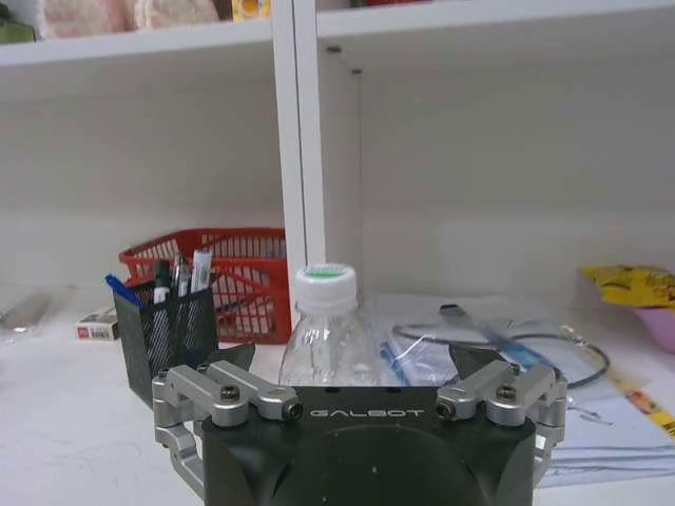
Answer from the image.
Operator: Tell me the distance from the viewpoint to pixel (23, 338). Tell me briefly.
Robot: Depth: 21.9 inches.
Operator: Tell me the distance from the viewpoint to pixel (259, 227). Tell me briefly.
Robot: Depth: 25.4 inches.
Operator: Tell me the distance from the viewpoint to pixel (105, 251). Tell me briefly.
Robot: Depth: 28.3 inches.
